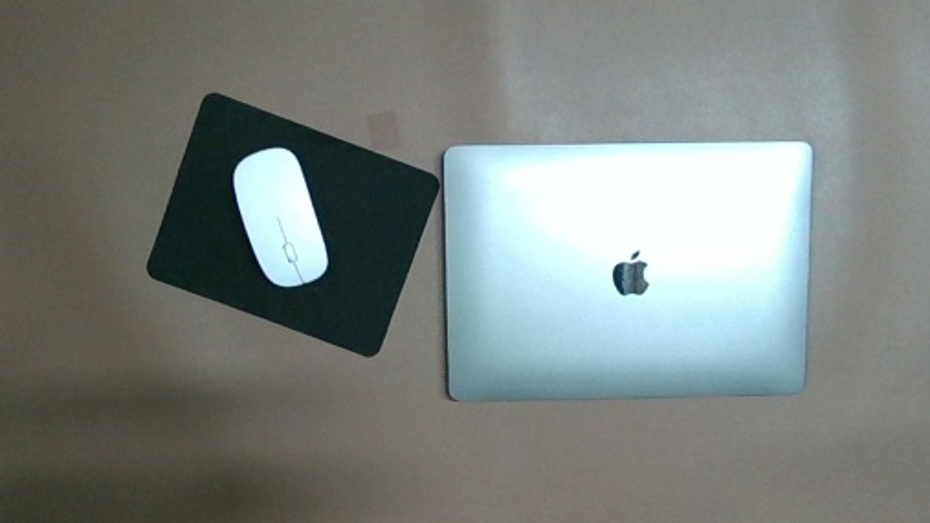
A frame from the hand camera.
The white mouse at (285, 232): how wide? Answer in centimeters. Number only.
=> 5.6
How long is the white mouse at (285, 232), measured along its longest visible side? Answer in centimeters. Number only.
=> 11.1
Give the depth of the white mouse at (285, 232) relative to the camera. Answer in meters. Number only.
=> 0.571
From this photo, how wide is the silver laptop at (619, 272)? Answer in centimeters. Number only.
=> 20.9
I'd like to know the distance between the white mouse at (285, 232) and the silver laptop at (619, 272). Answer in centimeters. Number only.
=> 27.5
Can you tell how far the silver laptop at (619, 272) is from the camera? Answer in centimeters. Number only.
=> 59.1
